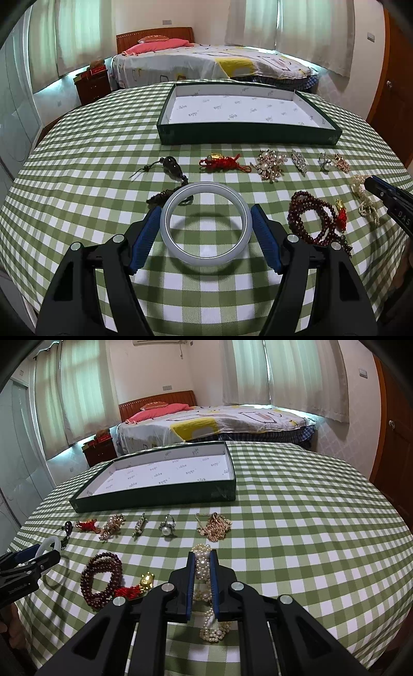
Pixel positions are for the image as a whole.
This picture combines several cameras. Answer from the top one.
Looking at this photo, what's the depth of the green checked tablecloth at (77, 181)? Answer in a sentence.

From the viewpoint of this photo, the green checked tablecloth at (77, 181) is 17.5 cm away.

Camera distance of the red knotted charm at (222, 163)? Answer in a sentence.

From where the picture was taken, the red knotted charm at (222, 163) is about 19.0 cm away.

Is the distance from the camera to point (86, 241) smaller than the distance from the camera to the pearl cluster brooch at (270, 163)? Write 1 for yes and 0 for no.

1

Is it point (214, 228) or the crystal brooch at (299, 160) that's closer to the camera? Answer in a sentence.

Weighing point (214, 228) against the crystal brooch at (299, 160) for camera distance, the nearer is point (214, 228).

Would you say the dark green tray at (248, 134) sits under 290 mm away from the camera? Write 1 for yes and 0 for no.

1

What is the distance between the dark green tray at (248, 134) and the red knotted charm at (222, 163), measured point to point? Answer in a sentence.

A straight line from the dark green tray at (248, 134) to the red knotted charm at (222, 163) would be 6.5 cm long.

